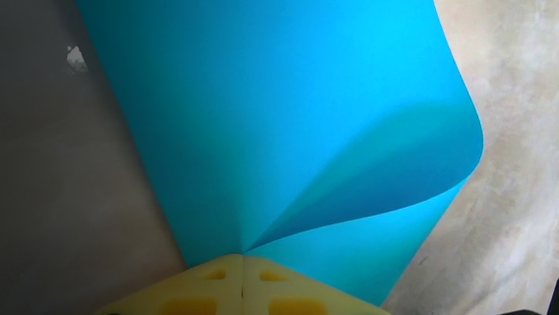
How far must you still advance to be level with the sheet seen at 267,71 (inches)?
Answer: 0.7
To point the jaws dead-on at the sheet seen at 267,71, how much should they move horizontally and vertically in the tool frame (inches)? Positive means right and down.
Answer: [0.2, -1.8]
